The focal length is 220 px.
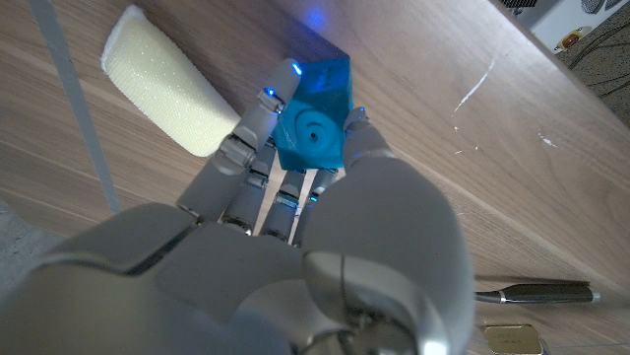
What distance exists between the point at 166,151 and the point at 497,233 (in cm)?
41.2

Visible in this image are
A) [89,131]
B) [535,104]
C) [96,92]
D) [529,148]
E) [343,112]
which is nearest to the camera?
[343,112]

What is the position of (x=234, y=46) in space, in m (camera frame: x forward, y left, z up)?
(0.165, 0.057, 0.095)

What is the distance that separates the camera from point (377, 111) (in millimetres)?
184

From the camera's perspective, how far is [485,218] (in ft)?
0.838

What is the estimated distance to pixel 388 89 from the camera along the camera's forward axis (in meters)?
0.170

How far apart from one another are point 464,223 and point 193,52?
328 mm

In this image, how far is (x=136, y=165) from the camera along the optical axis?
285mm

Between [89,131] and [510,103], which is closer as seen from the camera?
[510,103]

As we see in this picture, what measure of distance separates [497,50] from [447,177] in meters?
0.109

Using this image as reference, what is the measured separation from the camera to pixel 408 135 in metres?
0.196

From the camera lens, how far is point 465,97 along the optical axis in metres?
0.165

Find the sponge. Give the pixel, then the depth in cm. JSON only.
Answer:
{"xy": [165, 92], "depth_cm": 17.7}

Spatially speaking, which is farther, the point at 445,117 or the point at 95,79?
the point at 95,79

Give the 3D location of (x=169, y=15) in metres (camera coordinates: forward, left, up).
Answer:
(0.157, 0.101, 0.111)

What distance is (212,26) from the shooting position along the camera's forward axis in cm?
15.8

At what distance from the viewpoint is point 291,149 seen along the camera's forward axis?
149 millimetres

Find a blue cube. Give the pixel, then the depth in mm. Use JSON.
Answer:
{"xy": [313, 126], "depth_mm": 138}

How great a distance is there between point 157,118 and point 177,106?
30 mm
